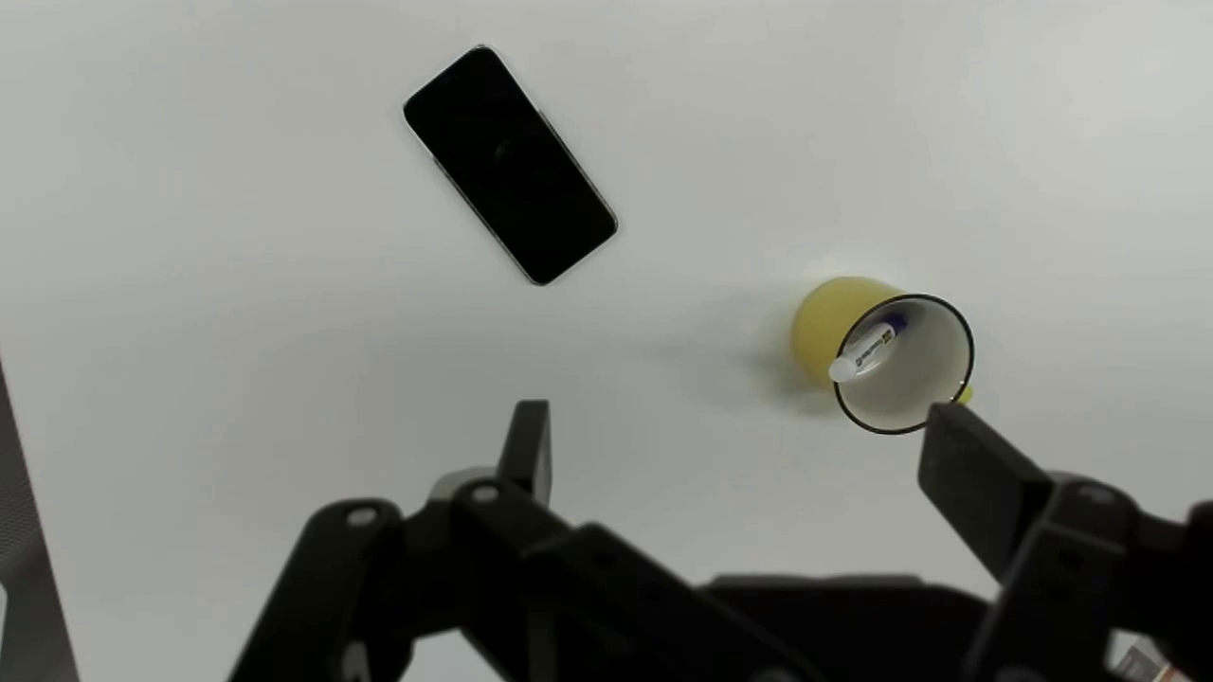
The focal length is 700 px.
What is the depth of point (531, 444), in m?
0.134
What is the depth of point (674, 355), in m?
0.518
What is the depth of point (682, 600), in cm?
8.5
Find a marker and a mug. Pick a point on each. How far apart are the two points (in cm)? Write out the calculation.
Marker: at (867, 350), depth ≈ 44.1 cm
Mug: at (826, 321), depth ≈ 46.7 cm
Difference in the image plane ≈ 2.6 cm
Depth difference = 46.7 - 44.1 = 2.6 cm
Total distance = √(difference in the image plane² + depth difference²) = √(2.6² + 2.6²) = 3.7 cm
